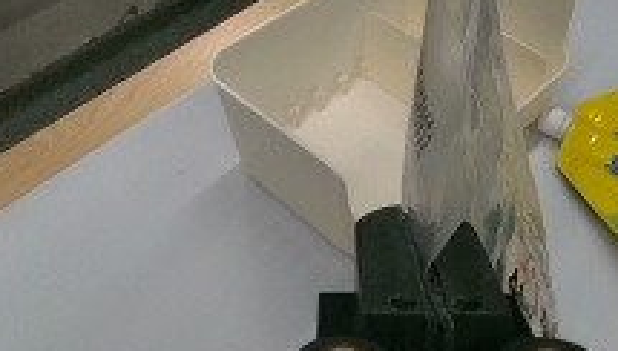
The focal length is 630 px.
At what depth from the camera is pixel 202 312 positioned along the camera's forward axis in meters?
0.374

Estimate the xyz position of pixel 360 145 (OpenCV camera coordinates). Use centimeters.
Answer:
(3.8, -2.1, 45.6)

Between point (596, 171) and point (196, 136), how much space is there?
0.935 ft

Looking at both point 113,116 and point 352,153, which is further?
point 113,116

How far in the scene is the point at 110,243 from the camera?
411mm

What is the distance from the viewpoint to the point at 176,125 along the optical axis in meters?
0.481

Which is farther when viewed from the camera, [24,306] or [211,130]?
[211,130]

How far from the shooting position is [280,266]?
39.3cm

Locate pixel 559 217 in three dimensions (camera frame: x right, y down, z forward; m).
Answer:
(0.168, 0.028, 0.408)

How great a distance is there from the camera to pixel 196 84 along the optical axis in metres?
0.537

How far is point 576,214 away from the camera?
40.9cm

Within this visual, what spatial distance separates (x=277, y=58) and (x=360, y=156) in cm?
8.9

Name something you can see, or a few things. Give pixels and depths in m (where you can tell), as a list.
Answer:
- film (469, 96)
- white box (311, 96): 0.471 m

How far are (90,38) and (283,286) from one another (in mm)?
1350

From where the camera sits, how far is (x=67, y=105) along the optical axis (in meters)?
1.418

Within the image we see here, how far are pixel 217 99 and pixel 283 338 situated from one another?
214mm

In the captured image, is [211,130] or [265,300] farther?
[211,130]

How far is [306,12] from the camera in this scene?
16.86 inches
